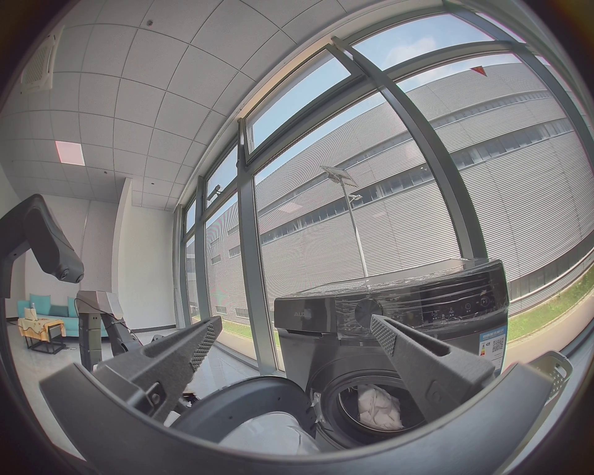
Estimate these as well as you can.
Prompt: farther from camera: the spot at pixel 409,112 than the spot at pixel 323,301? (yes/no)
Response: Yes

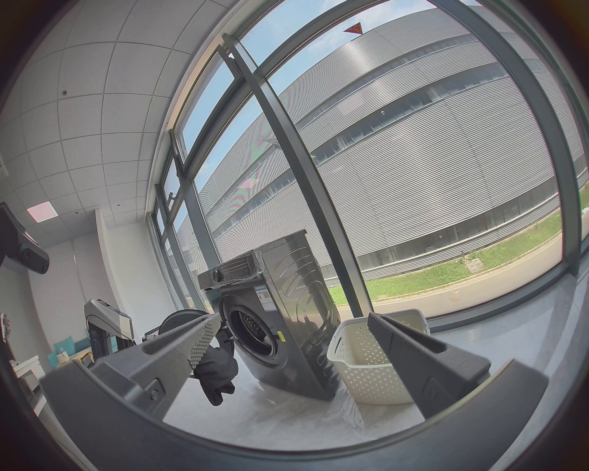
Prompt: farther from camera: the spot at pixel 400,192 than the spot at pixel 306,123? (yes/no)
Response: No

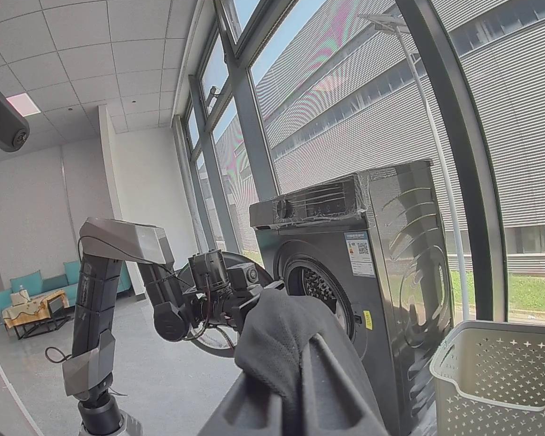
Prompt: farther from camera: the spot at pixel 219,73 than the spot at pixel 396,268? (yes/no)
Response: Yes

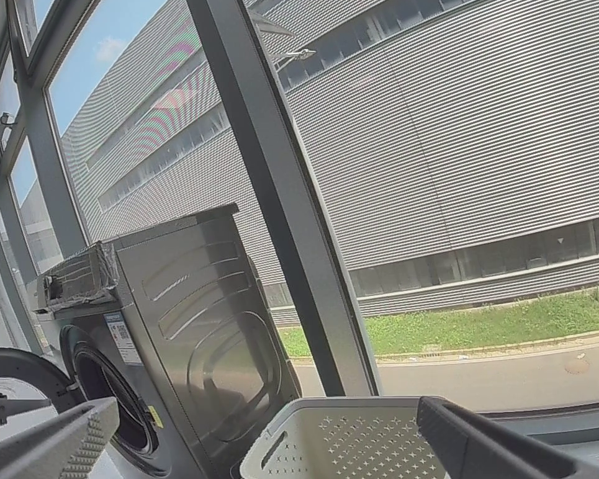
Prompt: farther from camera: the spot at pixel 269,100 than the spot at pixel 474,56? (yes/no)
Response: Yes

